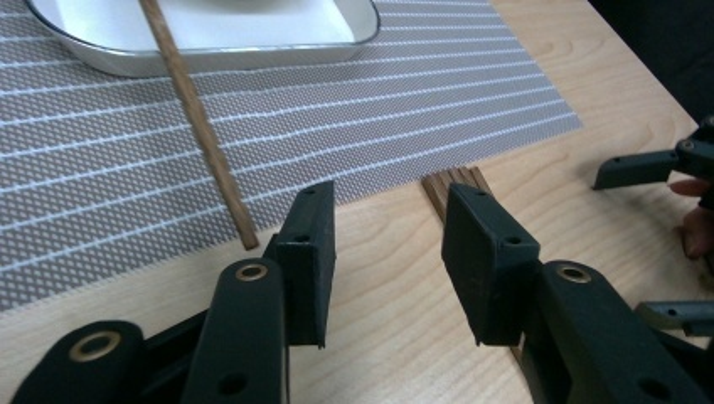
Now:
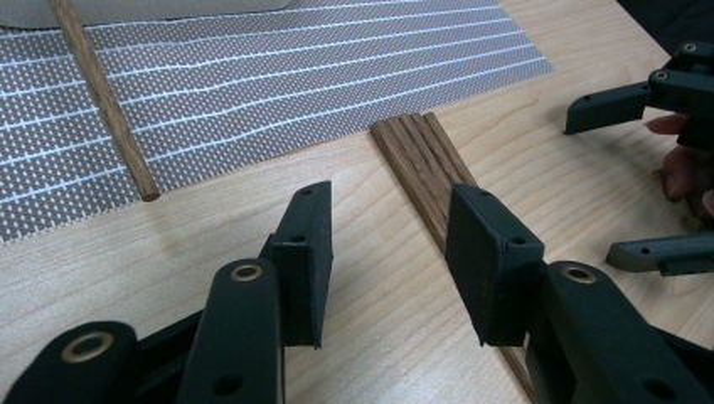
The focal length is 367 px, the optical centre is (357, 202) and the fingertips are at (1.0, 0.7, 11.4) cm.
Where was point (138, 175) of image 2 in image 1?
[236, 217]
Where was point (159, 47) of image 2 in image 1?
[240, 96]
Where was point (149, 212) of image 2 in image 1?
[233, 253]
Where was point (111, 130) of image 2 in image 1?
[214, 171]
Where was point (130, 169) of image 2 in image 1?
[229, 209]
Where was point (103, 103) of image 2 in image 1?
[205, 146]
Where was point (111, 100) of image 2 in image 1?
[212, 143]
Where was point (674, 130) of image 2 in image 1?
[696, 193]
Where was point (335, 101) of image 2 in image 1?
[391, 152]
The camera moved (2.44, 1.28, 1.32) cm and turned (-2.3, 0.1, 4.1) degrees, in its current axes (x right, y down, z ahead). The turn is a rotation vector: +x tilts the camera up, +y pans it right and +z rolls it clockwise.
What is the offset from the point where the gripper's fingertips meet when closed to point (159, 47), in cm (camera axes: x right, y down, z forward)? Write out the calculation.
Same point in image 1: (240, 96)
Lens distortion: small
Corrected for the turn = (240, 96) rotated by (2.3, -0.1, -4.1) degrees = (230, 89)
Parallax in x = 230 − 159 = 71 px
Pixels from centre = 230 − 357 = -127 px
Depth = (focal length × move right − pixels from centre × move ahead) / parallax = (367 × 2.44 − (-127) × 1.32) / 71 = (895.48 − (-167.64)) / 71 = 1063.12 / 71 = 15.0 cm
Right of the camera = (x − centre x) × depth / focal length = (159 − 357) × 15.0 / 367 = -8.1 cm
Down from the camera = (y − centre y) × depth / focal length = (47 − 202) × 15.0 / 367 = -6.3 cm
Offset = (right, down, depth) − fingertips = (-8.1, -6.3, 15.0) − (1.0, 0.7, 11.4) = (-9.1, -7.0, 3.6) cm
Would closing now pinch that exact spot? no
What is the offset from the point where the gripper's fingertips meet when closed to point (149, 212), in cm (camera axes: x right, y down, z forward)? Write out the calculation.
Same point in image 1: (233, 253)
Lens distortion: small
Corrected for the turn = (233, 253) rotated by (2.3, -0.1, -4.1) degrees = (236, 247)
Parallax in x = 236 − 149 = 87 px
Pixels from centre = 236 − 357 = -121 px
Depth = (focal length × move right − pixels from centre × move ahead) / parallax = (367 × 2.44 − (-121) × 1.32) / 87 = (895.48 − (-159.72)) / 87 = 1055.2 / 87 = 12.1 cm
Right of the camera = (x − centre x) × depth / focal length = (149 − 357) × 12.1 / 367 = -6.9 cm
Down from the camera = (y − centre y) × depth / focal length = (212 − 202) × 12.1 / 367 = 0.3 cm
Offset = (right, down, depth) − fingertips = (-6.9, 0.3, 12.1) − (1.0, 0.7, 11.4) = (-7.9, -0.4, 0.7) cm
Would closing now pinch that exact spot? no
